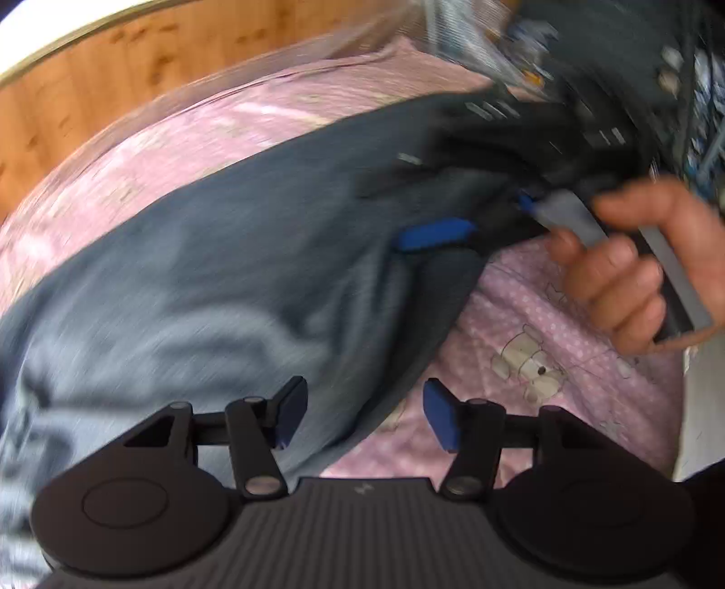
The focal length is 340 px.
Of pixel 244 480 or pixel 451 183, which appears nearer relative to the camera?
pixel 244 480

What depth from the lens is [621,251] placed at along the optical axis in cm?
12.7

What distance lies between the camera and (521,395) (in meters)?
0.202

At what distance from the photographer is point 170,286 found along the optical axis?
0.816 feet

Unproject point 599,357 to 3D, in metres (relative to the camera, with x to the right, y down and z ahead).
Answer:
(0.177, 0.038, 0.211)

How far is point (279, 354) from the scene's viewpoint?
0.217 meters

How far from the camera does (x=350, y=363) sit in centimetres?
21.3

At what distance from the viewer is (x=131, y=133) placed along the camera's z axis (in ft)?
1.251

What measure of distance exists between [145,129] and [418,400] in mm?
546

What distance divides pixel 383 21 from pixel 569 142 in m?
0.794

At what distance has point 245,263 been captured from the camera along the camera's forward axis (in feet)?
0.860

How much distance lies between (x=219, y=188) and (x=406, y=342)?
0.249m

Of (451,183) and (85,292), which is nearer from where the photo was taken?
(85,292)

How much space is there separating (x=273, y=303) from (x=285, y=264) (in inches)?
1.48

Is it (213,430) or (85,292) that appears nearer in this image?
(213,430)

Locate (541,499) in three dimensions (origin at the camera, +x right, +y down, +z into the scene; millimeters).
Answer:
(34, 38, 52)

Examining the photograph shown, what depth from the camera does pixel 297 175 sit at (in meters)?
0.332

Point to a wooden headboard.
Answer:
(91, 86)
